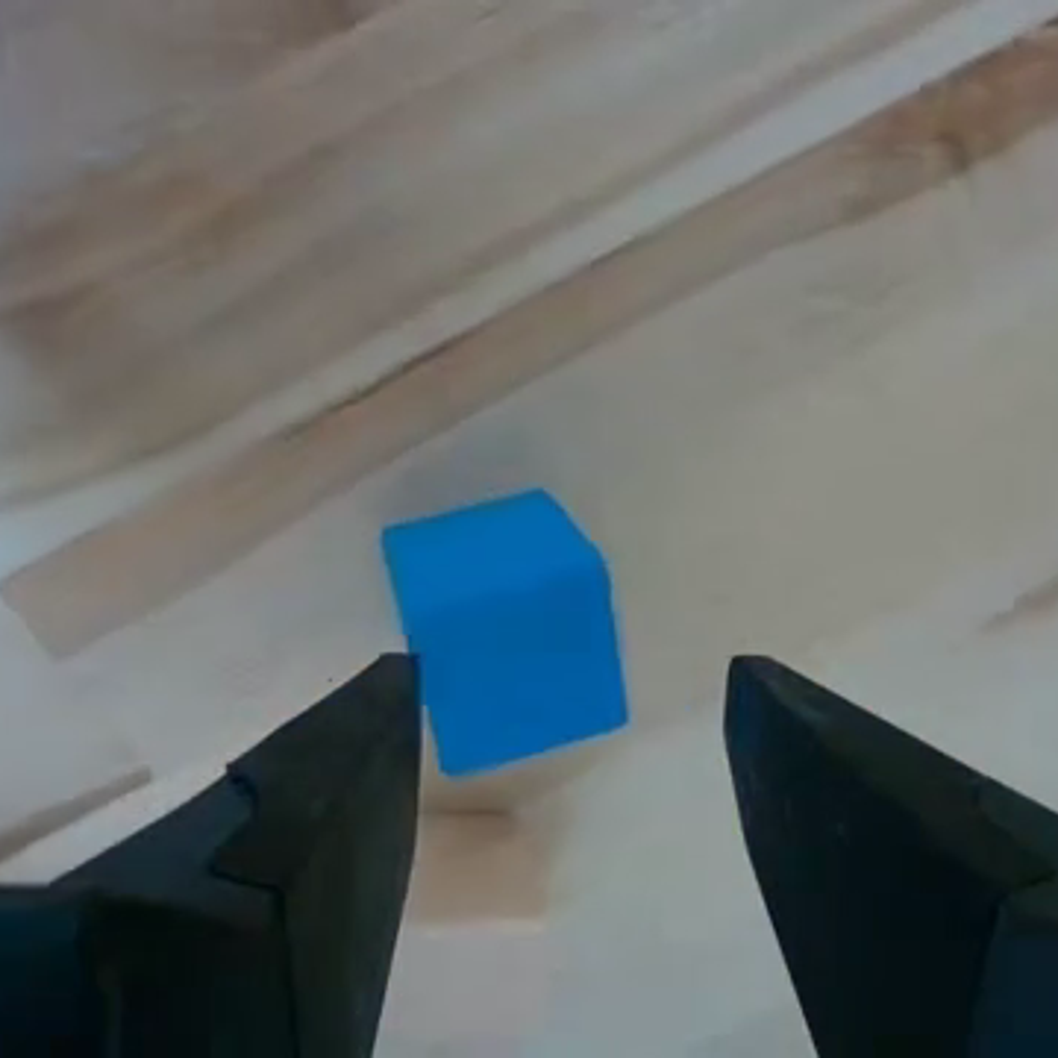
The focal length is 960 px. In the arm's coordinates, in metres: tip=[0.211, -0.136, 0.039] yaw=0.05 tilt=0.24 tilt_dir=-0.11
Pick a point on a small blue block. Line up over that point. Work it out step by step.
Small blue block: at (501, 571)
Going straight down, the gripper lands at: (513, 574)
Offset right in the image ≈ -0.002 m
Offset up in the image ≈ 0.000 m
Image right, in the arm's axes = (cos(yaw), sin(yaw)) = (cos(0.05), sin(0.05)) = (0.999, 0.050)
Image up, in the arm's axes = (-sin(yaw), cos(yaw)) = (-0.050, 0.999)
Move = offset right * image right + offset up * image up = -0.002 * (0.999, 0.050) + 0.000 * (-0.050, 0.999) = (-0.002, 0.000) m
Goal = tip + move = (0.211, -0.136) + (-0.002, 0.000) = (0.209, -0.136) m
Distance to move = sqrt((-0.002)^2 + 0.000^2) = 0.002 m
Already lined up (within 0.02 m)? 0.002 < 0.02, so yes
